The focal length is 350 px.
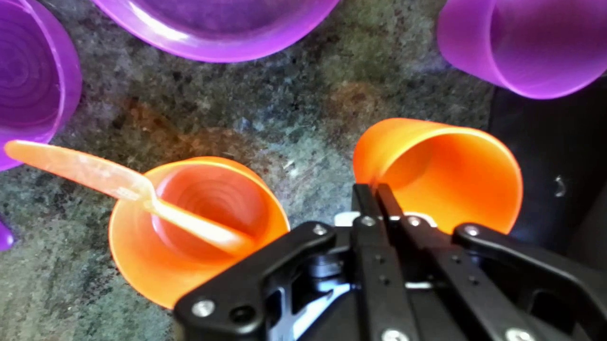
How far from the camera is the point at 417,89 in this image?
0.261 meters

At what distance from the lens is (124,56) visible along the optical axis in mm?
236

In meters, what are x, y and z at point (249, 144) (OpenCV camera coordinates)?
(-0.043, -0.021, 0.264)

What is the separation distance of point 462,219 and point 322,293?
4.56 inches

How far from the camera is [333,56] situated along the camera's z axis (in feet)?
0.811

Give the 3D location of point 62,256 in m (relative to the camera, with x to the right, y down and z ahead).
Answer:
(-0.199, 0.069, 0.284)

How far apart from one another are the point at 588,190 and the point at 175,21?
0.356m

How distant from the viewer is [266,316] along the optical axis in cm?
9.2

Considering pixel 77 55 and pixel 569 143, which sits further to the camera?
pixel 569 143

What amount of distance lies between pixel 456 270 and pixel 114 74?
0.803ft

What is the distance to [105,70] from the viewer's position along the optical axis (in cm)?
23.8

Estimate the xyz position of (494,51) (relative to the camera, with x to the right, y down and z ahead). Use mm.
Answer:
(136, -88, 252)

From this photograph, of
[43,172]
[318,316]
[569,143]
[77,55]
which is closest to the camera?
[318,316]

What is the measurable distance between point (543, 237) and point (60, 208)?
40.8cm

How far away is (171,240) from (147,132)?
89 millimetres

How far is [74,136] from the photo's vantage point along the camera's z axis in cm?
25.2

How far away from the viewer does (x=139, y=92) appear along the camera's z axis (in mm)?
245

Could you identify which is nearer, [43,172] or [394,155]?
[394,155]

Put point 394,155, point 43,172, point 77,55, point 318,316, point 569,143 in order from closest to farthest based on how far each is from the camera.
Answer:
point 318,316 → point 394,155 → point 77,55 → point 43,172 → point 569,143

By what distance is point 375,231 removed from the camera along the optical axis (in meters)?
0.121

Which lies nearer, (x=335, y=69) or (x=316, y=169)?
(x=335, y=69)

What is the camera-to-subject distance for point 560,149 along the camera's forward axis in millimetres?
285

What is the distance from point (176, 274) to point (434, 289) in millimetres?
228
